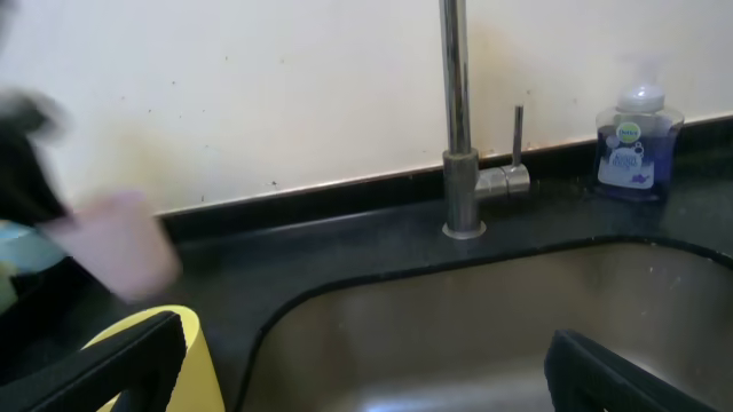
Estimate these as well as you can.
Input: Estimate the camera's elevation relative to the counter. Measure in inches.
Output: About 9.8 in.
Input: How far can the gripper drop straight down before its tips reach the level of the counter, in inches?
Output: About 6.8 in.
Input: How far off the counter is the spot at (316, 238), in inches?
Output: About 0.0 in.
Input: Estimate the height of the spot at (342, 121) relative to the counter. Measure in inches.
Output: About 5.0 in.
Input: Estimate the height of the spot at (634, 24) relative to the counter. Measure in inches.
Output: About 7.2 in.
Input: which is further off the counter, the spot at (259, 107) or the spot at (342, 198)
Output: The spot at (259, 107).
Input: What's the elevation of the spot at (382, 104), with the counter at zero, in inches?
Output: About 5.5 in.
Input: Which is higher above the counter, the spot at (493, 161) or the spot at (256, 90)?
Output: The spot at (256, 90).
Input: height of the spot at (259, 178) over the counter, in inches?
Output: About 2.8 in.
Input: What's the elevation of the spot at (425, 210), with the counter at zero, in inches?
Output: About 0.0 in.
